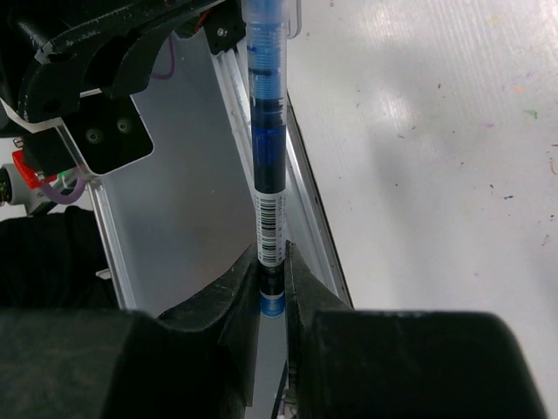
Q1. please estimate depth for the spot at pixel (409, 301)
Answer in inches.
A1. around 14.0in

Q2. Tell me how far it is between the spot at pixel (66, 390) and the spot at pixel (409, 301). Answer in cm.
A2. around 36.6cm

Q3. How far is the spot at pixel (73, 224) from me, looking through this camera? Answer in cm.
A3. around 95.6cm

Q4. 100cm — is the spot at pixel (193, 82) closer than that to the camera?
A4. yes

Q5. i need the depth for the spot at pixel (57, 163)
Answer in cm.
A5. around 17.9cm

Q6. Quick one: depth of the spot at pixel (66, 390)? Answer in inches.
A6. around 1.2in

